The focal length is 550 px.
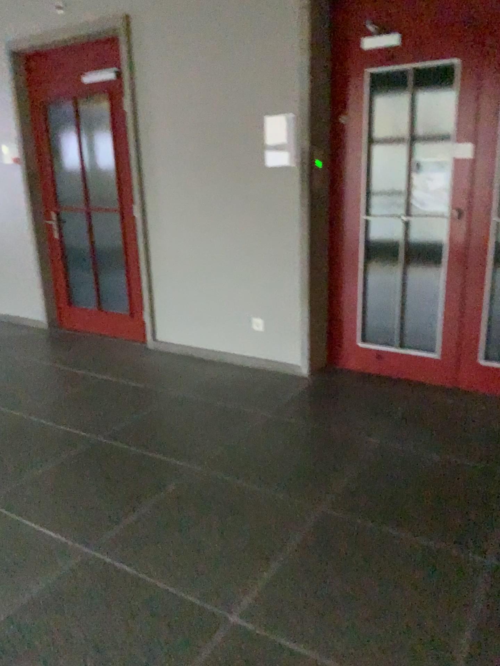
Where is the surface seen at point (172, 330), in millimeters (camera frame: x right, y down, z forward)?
(-617, 38, 4434)

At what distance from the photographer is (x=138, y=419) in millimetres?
3283

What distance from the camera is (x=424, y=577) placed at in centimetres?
195

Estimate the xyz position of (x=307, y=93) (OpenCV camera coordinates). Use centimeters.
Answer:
(35, -140, 335)

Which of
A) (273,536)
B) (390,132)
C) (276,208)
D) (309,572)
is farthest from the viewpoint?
(276,208)

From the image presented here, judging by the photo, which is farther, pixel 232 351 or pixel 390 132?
pixel 232 351

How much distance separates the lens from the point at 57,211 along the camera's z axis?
4.97 m

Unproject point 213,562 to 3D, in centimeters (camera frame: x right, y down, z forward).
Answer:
(-13, 88, 206)

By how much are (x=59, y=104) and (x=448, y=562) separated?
437 centimetres

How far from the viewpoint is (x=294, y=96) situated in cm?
341

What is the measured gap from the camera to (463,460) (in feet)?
8.92

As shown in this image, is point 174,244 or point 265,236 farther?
point 174,244

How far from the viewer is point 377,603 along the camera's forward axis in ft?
6.04

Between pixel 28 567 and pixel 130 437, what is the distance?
105 centimetres

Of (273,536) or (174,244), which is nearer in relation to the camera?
(273,536)

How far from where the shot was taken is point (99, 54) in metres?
4.19

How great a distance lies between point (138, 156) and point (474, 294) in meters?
2.58

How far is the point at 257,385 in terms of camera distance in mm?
3732

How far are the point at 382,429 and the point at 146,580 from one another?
1584 millimetres

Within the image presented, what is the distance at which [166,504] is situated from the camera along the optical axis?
2.43 metres

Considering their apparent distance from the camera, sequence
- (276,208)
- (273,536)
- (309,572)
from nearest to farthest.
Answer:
(309,572), (273,536), (276,208)

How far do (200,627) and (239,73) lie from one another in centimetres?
316

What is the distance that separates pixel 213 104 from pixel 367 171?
3.71ft
